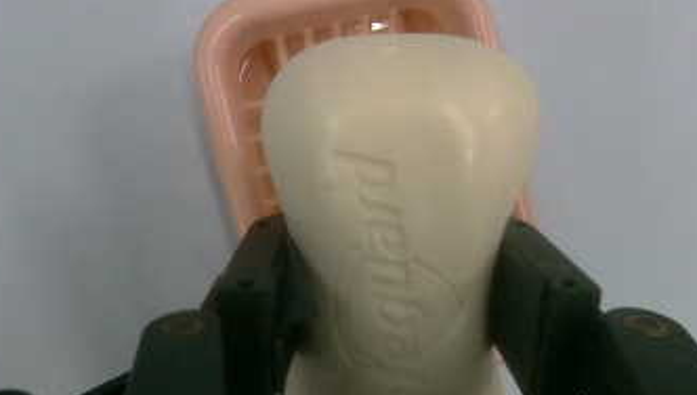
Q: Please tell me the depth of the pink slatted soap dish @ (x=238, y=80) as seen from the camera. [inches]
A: 5.3 in from the camera.
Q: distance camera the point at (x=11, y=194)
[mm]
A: 146 mm from the camera.
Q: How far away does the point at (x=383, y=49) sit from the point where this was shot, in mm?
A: Depth: 82 mm.
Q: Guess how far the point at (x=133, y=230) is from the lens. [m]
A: 0.154 m from the camera.
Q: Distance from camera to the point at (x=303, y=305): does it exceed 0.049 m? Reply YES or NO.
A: YES
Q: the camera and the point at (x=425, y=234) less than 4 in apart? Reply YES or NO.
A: YES
